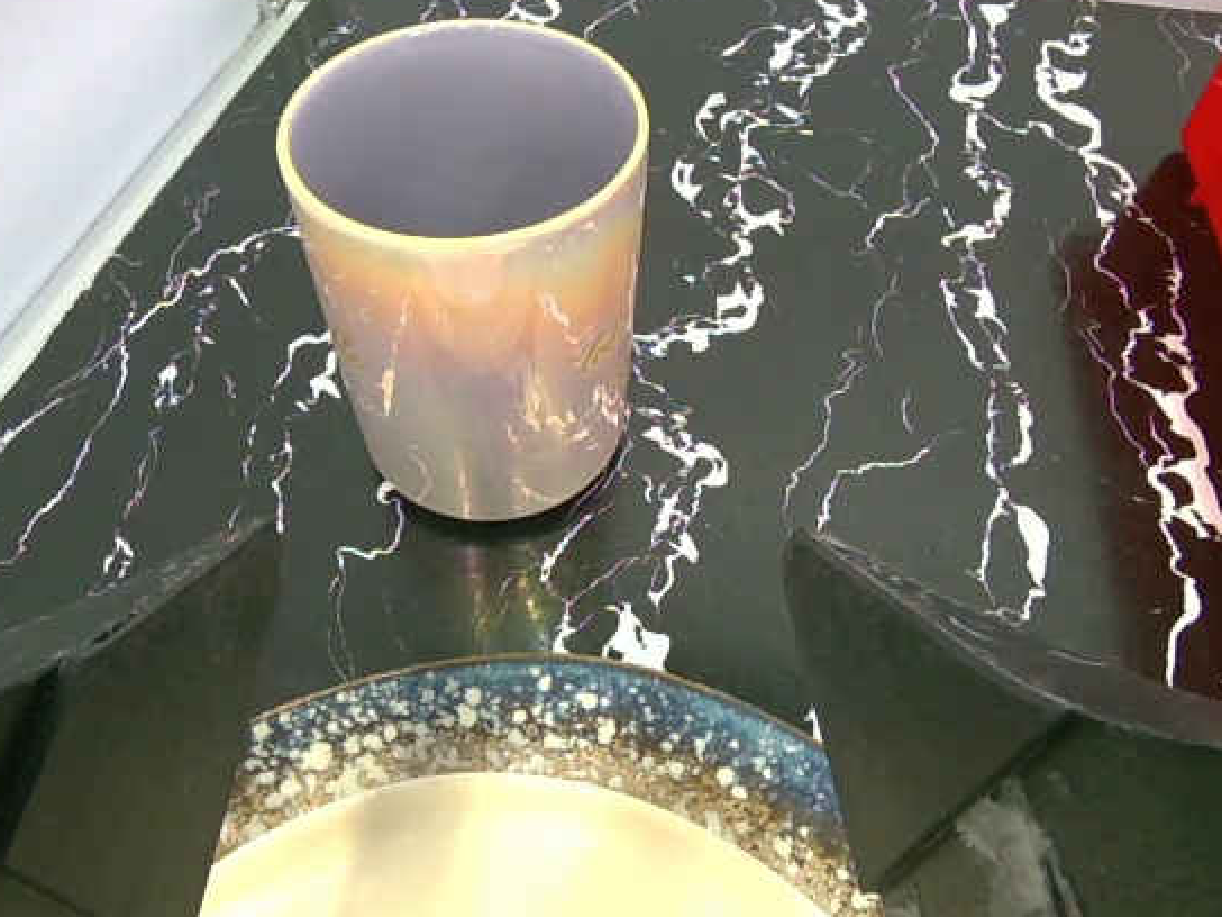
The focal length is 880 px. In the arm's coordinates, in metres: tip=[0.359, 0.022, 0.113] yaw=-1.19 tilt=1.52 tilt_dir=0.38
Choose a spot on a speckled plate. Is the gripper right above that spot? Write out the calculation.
Speckled plate: pixel (661, 738)
Spot straight below the gripper: (546, 734)
Offset right in the image ~ 0.029 m
Offset up in the image ~ -0.001 m
Image right, in the arm's axes = (cos(yaw), sin(yaw)) = (cos(-1.19), sin(-1.19)) = (0.372, -0.928)
Image up, in the arm's axes = (-sin(yaw), cos(yaw)) = (0.928, 0.372)
Move = offset right * image right + offset up * image up = 0.029 * (0.372, -0.928) + (-0.001) * (0.928, 0.372) = (0.010, -0.027) m
Target = tip + move = (0.359, 0.022) + (0.010, -0.027) = (0.369, -0.005) m
Distance to move = sqrt(0.010**2 + (-0.027)**2) = 0.029 m
Lined up (within 0.02 m)? 0.029 >= 0.02, so no
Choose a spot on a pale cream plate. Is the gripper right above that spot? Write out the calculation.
Pale cream plate: pixel (461, 873)
Spot straight below the gripper: (546, 734)
Offset right in the image ~ -0.020 m
Offset up in the image ~ -0.031 m
Image right, in the arm's axes = (cos(yaw), sin(yaw)) = (cos(-1.19), sin(-1.19)) = (0.372, -0.928)
Image up, in the arm's axes = (-sin(yaw), cos(yaw)) = (0.928, 0.372)
Move = offset right * image right + offset up * image up = -0.020 * (0.372, -0.928) + (-0.031) * (0.928, 0.372) = (-0.036, 0.007) m
Target = tip + move = (0.359, 0.022) + (-0.036, 0.007) = (0.323, 0.029) m
Distance to move = sqrt((-0.036)**2 + 0.007**2) = 0.037 m
Lined up (within 0.02 m)? 0.037 >= 0.02, so no
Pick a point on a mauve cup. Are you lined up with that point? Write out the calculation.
Mauve cup: pixel (461, 158)
Spot straight below the gripper: (546, 734)
Offset right in the image ~ -0.023 m
Offset up in the image ~ 0.137 m
Image right, in the arm's axes = (cos(yaw), sin(yaw)) = (cos(-1.19), sin(-1.19)) = (0.372, -0.928)
Image up, in the arm's axes = (-sin(yaw), cos(yaw)) = (0.928, 0.372)
Move = offset right * image right + offset up * image up = -0.023 * (0.372, -0.928) + 0.137 * (0.928, 0.372) = (0.119, 0.072) m
Target = tip + move = (0.359, 0.022) + (0.119, 0.072) = (0.478, 0.094) m
Distance to move = sqrt(0.119**2 + 0.072**2) = 0.139 m
Lined up (within 0.02 m)? 0.139 >= 0.02, so no
